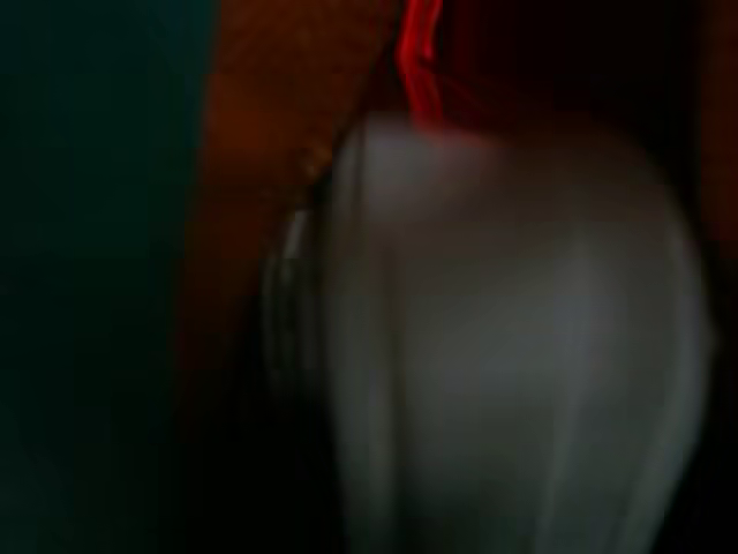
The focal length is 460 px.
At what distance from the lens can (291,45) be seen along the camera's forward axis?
0.07 metres

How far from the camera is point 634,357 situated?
7.0 centimetres

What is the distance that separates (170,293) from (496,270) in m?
0.05

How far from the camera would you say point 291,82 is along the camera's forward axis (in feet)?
0.22

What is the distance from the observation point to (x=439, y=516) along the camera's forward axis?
0.07 meters

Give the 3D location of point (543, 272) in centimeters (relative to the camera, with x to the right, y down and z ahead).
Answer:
(2.8, -0.1, 7.2)

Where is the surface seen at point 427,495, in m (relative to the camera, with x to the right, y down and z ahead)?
(0.009, 0.032, 0.067)

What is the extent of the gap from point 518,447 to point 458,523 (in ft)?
0.05

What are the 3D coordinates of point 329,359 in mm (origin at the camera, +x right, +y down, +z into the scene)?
(-6, 12, 68)

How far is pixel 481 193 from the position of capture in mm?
76

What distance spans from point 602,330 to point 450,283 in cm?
2.4

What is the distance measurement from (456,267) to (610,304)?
0.03 metres

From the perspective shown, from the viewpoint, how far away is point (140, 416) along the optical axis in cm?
6.5

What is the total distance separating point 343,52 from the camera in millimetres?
68

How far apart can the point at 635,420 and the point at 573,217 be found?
3.3 cm

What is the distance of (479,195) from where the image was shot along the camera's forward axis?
7.6 centimetres

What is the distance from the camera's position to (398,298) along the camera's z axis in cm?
7.0
